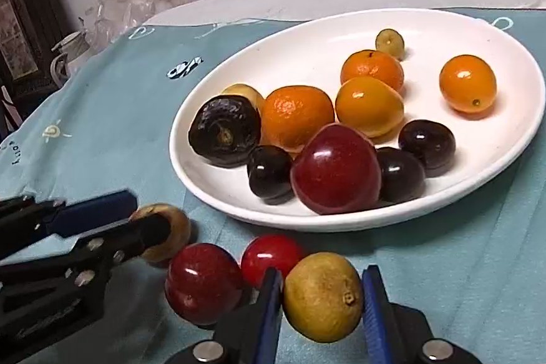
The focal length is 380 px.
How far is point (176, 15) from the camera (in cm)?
65.3
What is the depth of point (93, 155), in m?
0.33
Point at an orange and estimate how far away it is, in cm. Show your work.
Position in the image: (294, 112)
Edge pixels: (261, 119), (334, 119)
Span in the image = 334 - 261 = 73 px
True span ≈ 4.4 cm
Distance from the camera = focal length · true span / span in the image = 380 · 4.4 / 73 = 22.9 cm
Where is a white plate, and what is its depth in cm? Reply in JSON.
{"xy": [304, 54], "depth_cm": 33.8}
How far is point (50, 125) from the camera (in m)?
0.37
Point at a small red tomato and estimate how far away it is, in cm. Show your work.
Position in the image: (270, 251)
Edge pixels: (247, 282), (288, 238)
Span in the image = √((288 - 247)² + (282 - 238)²) = 60 px
True span ≈ 2.8 cm
Distance from the camera = focal length · true span / span in the image = 380 · 2.8 / 60 = 17.7 cm
